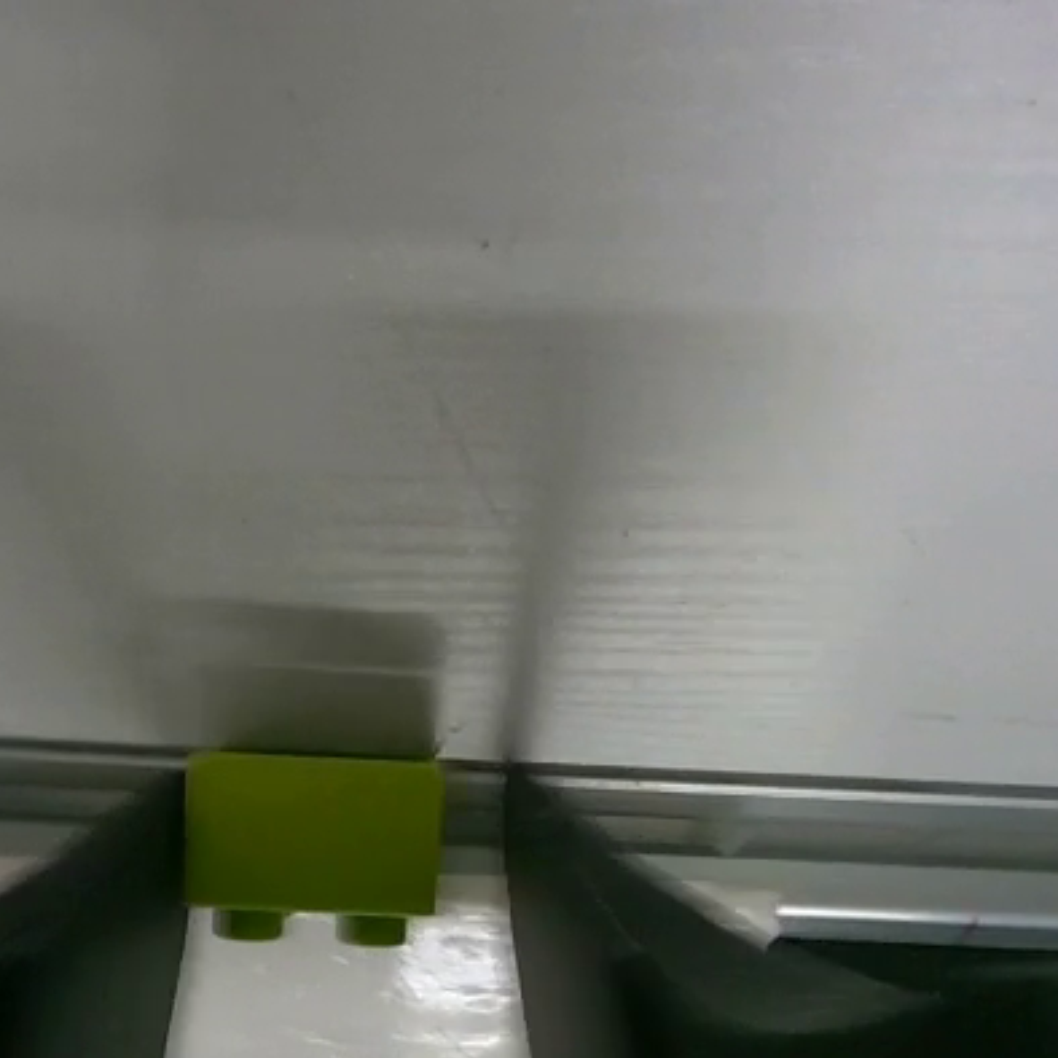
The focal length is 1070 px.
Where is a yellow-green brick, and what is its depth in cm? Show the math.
Position in the image: (288, 833)
Opposite edges: (309, 911), (316, 758)
Apparent span = sqrt((316 - 309)^2 + (911 - 758)^2) = 153 px
Physical span ≈ 2.0 cm
Distance from the camera = focal length * physical span / apparent span = 1070 * 2.0 / 153 = 14.0 cm
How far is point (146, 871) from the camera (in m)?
0.103
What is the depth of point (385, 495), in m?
0.112
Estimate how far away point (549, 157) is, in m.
0.085
